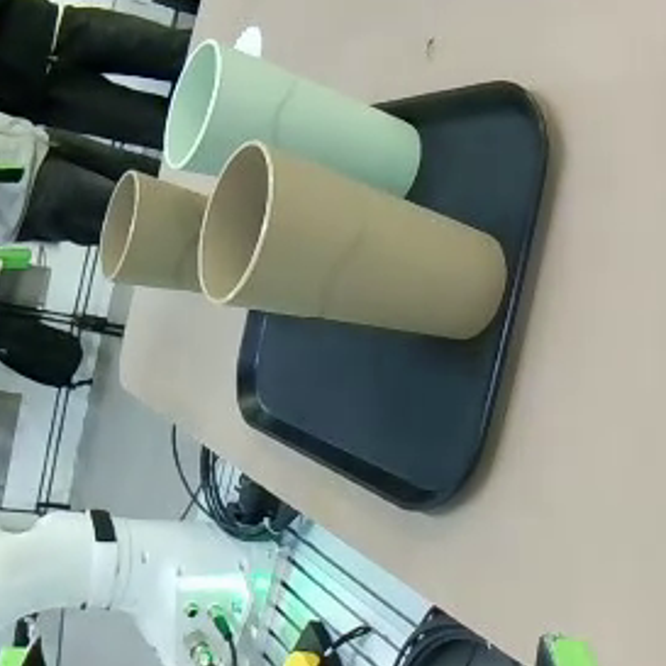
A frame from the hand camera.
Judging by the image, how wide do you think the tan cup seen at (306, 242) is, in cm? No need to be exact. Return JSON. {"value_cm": 7}
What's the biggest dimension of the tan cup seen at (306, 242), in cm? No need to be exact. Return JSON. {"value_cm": 17}
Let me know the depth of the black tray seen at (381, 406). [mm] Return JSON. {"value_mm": 589}
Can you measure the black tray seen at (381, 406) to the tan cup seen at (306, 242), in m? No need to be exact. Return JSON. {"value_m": 0.19}
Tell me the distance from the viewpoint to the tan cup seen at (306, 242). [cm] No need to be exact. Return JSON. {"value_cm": 42}
